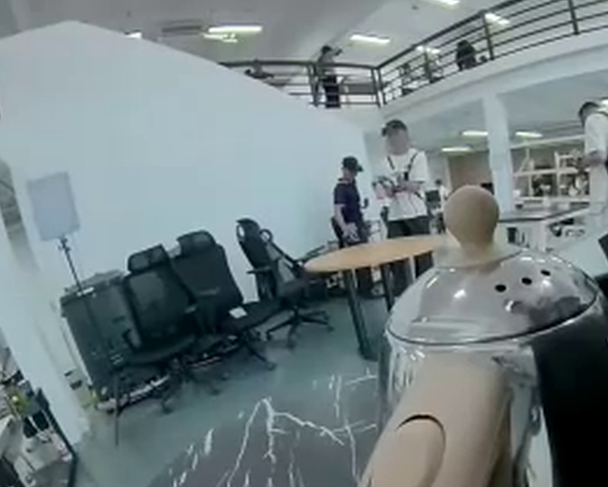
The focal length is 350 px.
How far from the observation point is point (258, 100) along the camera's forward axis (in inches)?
174.33

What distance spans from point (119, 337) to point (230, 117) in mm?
2656

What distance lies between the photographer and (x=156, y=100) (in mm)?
3826

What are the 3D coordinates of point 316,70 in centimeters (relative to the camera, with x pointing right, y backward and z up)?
(12.1, -623.7, 301.1)

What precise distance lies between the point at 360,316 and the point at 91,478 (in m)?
2.113

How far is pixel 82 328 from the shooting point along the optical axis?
8.759 ft

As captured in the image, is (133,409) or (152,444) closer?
(152,444)

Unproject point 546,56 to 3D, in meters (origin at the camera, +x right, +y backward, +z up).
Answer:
(2.727, -3.639, 2.512)

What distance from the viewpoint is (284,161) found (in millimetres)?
4521

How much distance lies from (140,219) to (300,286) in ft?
5.817

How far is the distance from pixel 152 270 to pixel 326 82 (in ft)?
15.698

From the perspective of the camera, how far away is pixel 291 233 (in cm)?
440.9

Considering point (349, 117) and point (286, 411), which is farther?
point (349, 117)

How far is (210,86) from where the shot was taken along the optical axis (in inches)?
162.22

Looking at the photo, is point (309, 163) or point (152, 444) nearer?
point (152, 444)

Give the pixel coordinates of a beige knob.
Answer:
(469, 219)

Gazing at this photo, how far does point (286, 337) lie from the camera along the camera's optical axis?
10.843ft

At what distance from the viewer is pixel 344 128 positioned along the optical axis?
5172 millimetres
